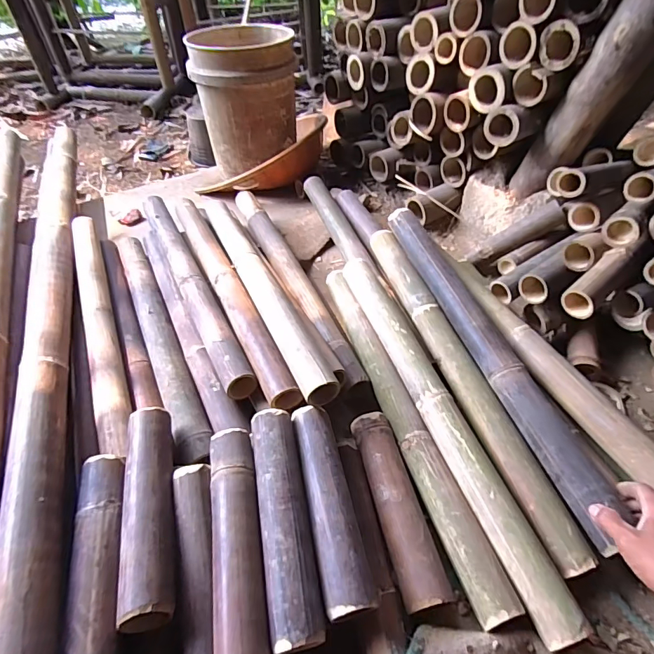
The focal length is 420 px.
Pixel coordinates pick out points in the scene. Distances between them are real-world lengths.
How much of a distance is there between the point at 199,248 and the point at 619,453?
2.724 feet

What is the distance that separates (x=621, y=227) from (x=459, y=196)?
49.0 centimetres

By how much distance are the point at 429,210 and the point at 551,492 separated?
70.6cm

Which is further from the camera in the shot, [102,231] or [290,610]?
[102,231]

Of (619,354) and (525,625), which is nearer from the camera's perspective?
(525,625)

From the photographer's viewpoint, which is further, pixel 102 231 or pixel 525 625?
pixel 102 231

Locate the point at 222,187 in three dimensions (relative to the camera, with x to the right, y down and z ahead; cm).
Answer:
(-30.5, -40.7, 121.0)

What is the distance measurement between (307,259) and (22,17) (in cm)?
222.1

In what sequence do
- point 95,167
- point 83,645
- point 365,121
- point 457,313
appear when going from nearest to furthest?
point 83,645 < point 457,313 < point 365,121 < point 95,167

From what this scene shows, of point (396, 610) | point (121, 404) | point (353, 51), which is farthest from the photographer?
point (353, 51)

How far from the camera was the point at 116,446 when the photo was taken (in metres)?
0.603

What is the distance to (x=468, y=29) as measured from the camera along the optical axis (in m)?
0.857

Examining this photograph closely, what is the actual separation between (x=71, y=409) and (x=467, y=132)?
962 millimetres

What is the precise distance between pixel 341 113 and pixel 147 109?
52.60 inches

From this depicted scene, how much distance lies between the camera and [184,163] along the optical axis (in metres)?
1.854

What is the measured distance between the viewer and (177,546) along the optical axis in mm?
502

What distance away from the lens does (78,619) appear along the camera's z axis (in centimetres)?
42.9

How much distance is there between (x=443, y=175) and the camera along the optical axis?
1.062m

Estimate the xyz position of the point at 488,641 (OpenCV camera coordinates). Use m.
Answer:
(0.182, 0.355, 0.470)

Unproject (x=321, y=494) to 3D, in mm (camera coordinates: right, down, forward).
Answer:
(-7, 210, 522)

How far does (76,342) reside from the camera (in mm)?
746

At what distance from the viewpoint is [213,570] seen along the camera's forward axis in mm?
472

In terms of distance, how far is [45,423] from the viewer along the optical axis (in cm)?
56.8
